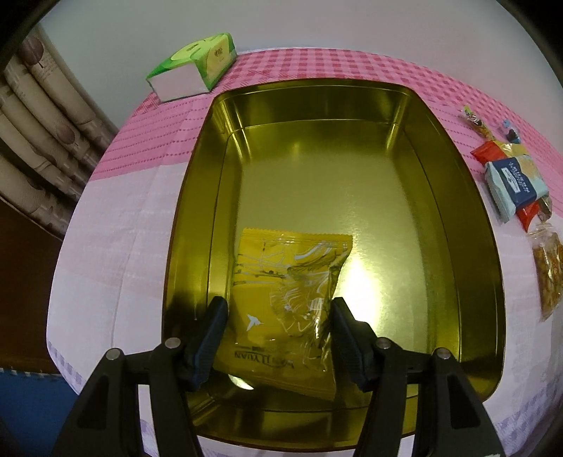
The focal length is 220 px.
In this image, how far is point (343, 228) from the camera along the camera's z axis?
0.466ft

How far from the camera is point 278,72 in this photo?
237 mm

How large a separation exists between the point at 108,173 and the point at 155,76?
0.155m

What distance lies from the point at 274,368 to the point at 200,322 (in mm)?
43

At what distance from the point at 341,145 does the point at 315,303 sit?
0.449 feet

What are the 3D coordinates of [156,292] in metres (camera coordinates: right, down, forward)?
(-0.094, 0.039, 0.146)

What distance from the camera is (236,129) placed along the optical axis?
0.184 metres

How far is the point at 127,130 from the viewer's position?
9.82 inches

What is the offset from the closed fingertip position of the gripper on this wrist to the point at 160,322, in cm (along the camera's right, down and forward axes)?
(-8.7, 2.5, 0.6)

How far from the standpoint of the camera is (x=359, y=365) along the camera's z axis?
0.067m

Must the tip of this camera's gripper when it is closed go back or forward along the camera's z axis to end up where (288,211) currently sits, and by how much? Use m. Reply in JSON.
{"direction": "forward", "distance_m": 0.022}

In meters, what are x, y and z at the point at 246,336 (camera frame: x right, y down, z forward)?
(-0.016, 0.049, 0.103)

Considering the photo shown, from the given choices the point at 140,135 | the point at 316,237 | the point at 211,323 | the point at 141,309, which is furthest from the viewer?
the point at 140,135

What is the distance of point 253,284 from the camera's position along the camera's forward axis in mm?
113

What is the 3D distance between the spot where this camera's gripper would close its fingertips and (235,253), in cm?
4.2

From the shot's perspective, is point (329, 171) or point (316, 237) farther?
point (329, 171)

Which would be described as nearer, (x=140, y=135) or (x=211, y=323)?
(x=211, y=323)

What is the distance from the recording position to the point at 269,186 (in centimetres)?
16.2

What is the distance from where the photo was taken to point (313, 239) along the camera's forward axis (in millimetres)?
119

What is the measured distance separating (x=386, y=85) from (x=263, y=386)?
9.67 inches

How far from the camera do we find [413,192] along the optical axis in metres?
0.144

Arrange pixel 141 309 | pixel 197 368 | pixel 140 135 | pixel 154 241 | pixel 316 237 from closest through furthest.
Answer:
1. pixel 197 368
2. pixel 316 237
3. pixel 141 309
4. pixel 154 241
5. pixel 140 135

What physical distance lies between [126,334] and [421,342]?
0.726 feet

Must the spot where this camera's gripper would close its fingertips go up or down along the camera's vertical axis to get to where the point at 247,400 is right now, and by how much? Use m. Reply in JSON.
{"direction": "down", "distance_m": 0.065}

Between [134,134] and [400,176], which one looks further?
[134,134]

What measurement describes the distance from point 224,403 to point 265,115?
23.4 centimetres

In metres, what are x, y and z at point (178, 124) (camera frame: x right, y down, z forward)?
(-0.124, -0.147, 0.221)
